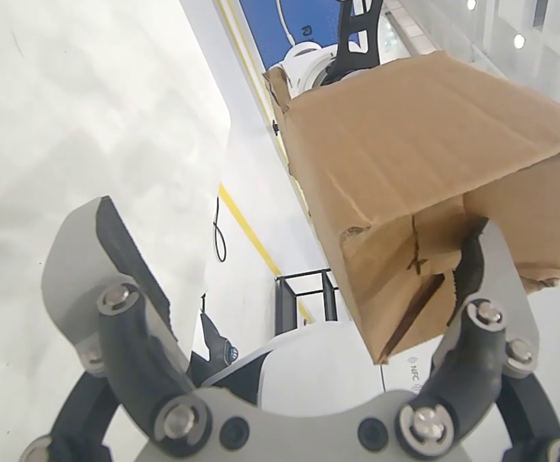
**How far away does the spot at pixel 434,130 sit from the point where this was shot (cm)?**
9.6 cm

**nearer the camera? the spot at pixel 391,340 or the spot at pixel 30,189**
the spot at pixel 391,340

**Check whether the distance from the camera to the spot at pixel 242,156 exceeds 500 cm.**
no

